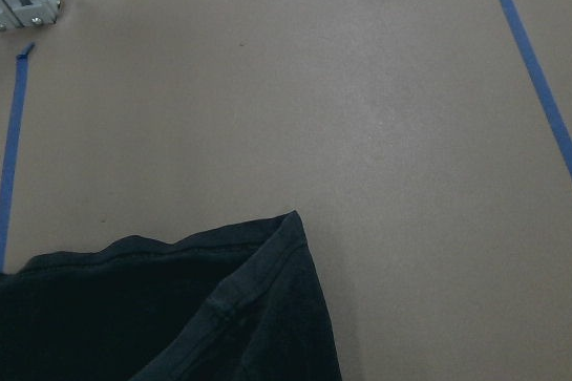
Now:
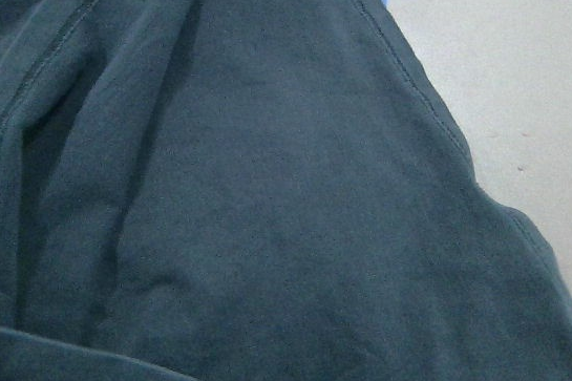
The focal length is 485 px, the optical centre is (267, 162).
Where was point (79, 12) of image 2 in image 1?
out of view
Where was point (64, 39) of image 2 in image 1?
out of view
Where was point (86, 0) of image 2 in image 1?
out of view
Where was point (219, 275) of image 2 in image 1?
out of view
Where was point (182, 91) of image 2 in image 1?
out of view
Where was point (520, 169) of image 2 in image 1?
[102, 221]
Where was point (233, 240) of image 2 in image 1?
out of view
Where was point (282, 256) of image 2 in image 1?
out of view
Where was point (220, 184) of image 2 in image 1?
out of view
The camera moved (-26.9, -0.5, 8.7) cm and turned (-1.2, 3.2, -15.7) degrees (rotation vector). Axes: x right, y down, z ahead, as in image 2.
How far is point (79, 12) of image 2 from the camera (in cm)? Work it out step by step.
Match in image 1: out of view, so can't triangulate
Estimated depth ≈ 25.9 cm
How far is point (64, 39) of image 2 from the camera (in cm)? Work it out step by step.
Match in image 1: out of view, so can't triangulate
Estimated depth ≈ 24.9 cm
